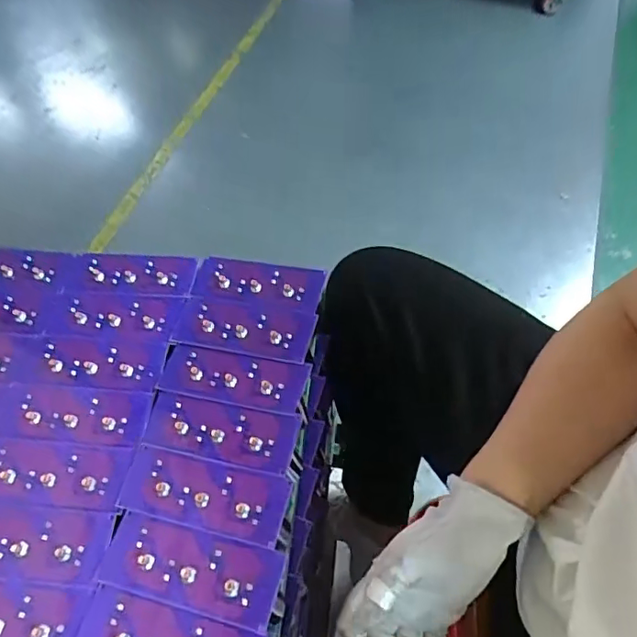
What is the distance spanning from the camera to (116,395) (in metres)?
0.50

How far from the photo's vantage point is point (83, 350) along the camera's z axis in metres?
0.53

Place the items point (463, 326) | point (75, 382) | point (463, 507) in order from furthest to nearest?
point (463, 326), point (75, 382), point (463, 507)

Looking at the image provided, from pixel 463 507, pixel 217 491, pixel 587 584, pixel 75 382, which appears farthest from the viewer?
pixel 75 382

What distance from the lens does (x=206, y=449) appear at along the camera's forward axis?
1.498ft

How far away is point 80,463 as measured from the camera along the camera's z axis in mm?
460

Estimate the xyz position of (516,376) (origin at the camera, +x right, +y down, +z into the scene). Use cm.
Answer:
(21.6, 6.4, 58.9)

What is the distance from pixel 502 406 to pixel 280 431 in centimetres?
27.3

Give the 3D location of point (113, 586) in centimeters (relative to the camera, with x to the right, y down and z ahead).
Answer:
(-15.4, 20.2, 40.5)

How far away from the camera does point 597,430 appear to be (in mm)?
393

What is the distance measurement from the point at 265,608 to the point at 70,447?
0.22 meters

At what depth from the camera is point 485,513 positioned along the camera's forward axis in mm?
370

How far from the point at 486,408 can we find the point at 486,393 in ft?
0.06

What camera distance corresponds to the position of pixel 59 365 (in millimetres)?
518

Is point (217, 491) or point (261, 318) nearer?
point (217, 491)

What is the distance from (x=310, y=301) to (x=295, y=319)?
2.9cm

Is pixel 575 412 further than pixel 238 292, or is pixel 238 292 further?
pixel 238 292

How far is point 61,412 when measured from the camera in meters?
0.49

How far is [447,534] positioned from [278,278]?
290mm

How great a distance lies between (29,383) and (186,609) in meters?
0.26

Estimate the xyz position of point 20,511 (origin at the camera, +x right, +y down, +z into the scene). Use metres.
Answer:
(-0.244, 0.158, 0.441)

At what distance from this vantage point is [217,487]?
0.43 meters

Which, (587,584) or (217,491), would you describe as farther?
(217,491)
